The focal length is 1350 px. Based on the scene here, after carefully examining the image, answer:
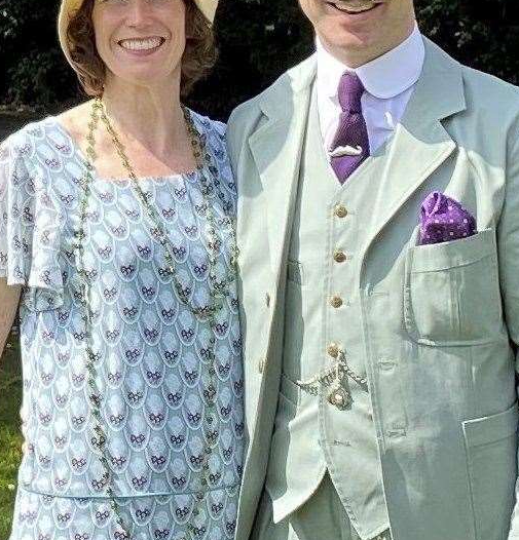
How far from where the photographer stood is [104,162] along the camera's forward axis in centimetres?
262

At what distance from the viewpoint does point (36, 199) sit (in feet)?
8.33

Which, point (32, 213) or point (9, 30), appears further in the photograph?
point (9, 30)

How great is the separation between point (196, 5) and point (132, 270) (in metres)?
0.61

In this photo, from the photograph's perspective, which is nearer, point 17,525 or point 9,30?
point 17,525

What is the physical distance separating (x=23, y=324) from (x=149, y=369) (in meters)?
0.28

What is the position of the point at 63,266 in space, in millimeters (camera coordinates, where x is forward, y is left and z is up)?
(2527, 367, 7)

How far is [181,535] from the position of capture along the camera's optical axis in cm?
257

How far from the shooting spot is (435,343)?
239 cm

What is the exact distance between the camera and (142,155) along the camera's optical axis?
267 cm

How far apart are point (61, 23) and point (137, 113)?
0.24 metres

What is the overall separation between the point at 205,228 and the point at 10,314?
0.41m

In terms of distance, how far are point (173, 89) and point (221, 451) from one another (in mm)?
742

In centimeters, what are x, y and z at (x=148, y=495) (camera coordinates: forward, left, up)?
(254, 21, -42)

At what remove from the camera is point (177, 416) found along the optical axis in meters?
2.54

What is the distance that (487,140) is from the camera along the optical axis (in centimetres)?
241

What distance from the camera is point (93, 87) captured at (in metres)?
2.78

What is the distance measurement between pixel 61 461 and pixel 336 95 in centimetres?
87

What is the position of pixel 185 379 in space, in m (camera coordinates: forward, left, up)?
(2.55, 0.14, -0.21)

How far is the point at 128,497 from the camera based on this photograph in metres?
2.54

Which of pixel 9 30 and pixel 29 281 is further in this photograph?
pixel 9 30
